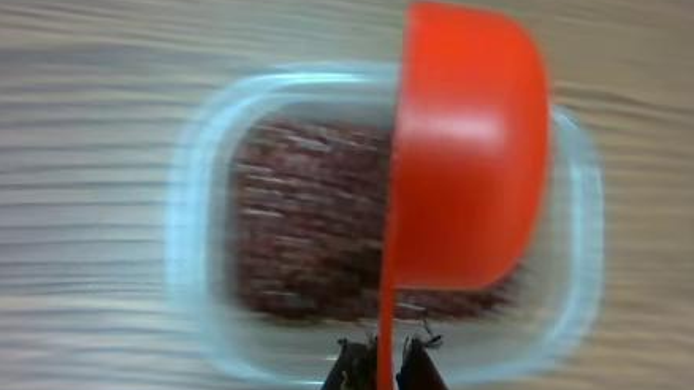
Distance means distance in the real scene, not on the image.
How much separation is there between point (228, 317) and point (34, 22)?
16.3cm

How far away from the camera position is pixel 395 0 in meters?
0.266

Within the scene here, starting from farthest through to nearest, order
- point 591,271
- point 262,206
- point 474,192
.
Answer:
point 591,271 > point 262,206 > point 474,192

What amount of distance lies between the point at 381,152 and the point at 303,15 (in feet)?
0.287

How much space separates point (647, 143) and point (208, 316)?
0.252 meters

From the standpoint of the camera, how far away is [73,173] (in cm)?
25.0

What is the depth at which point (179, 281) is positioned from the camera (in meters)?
0.253

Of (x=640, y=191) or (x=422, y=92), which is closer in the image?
(x=422, y=92)

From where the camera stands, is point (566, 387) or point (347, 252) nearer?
point (347, 252)

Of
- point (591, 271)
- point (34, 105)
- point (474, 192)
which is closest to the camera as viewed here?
point (474, 192)

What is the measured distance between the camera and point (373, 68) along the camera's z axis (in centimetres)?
26.3

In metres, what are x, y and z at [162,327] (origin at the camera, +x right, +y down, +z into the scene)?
(-0.086, 0.062, 0.252)

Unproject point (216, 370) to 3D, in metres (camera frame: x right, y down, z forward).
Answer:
(-0.061, 0.083, 0.253)

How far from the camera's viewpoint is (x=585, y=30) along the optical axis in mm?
275

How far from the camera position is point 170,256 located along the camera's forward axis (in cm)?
25.3

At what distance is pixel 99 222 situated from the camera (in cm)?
25.0

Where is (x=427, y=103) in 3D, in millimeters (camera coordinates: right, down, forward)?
(15, -17, 94)

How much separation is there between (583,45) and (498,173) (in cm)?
22.5

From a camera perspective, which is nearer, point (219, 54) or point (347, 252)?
point (347, 252)

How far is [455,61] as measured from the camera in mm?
97

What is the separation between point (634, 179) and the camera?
0.275 m

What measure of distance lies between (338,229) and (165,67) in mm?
116

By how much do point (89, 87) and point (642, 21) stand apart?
0.296m
